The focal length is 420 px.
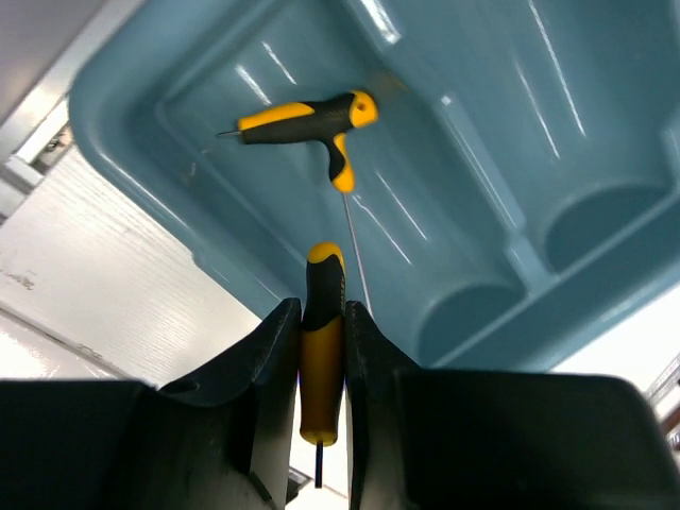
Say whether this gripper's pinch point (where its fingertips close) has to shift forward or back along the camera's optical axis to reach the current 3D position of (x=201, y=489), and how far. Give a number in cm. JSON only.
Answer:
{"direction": "back", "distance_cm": 9.7}

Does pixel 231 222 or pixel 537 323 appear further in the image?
pixel 537 323

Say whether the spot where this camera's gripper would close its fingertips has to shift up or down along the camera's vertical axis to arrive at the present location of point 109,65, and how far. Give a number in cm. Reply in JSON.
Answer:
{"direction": "up", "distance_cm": 8.8}

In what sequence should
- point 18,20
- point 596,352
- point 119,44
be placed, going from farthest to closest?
point 596,352, point 18,20, point 119,44

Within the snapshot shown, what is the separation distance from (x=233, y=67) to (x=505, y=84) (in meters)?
0.170

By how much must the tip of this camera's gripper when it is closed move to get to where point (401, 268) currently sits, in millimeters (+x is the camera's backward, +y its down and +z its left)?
(-163, -12, -54)

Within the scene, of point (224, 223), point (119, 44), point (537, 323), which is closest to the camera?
point (119, 44)

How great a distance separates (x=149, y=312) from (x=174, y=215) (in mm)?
150

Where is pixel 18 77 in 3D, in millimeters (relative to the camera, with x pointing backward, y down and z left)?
(-229, -103, 177)

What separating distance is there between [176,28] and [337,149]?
0.352 ft

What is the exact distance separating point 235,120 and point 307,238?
0.087 metres

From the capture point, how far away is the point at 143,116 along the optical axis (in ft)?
0.577

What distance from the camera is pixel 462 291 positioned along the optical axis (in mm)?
329

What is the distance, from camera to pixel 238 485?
66 millimetres

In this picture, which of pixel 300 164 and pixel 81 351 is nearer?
pixel 300 164

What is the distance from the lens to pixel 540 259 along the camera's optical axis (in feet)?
0.936

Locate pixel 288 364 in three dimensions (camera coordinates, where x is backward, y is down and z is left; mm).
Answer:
(-107, 27, 12)

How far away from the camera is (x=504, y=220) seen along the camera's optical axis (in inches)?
9.24

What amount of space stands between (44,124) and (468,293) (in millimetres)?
307

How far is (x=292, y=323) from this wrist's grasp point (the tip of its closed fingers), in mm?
29

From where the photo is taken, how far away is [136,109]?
16.5 centimetres

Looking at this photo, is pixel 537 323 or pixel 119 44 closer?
pixel 119 44

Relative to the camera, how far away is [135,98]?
158 millimetres

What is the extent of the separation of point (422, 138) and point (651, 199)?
17.9 cm

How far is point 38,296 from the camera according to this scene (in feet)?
0.916

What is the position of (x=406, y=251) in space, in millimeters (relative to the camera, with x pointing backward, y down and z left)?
(-306, -8, -52)

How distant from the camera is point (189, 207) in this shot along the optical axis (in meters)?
0.182
